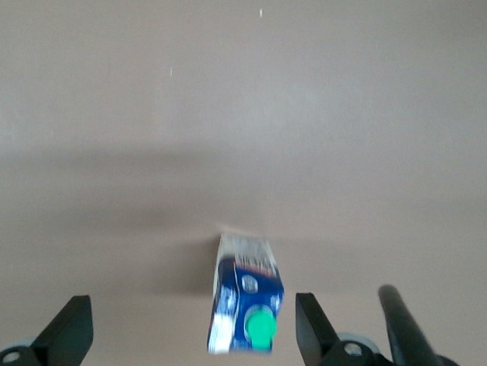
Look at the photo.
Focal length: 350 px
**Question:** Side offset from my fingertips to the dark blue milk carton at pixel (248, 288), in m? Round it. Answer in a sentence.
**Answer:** The left/right displacement of the dark blue milk carton at pixel (248, 288) relative to the tool tip is 0.05 m right.

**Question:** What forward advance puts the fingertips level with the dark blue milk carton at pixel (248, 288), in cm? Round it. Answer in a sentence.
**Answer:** The remaining forward travel before the fingers are even with the dark blue milk carton at pixel (248, 288) is 19 cm.

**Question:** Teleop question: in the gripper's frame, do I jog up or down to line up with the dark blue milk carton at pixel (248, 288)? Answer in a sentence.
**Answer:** To aim directly at the dark blue milk carton at pixel (248, 288), the end effector must shift, in its own frame, down.

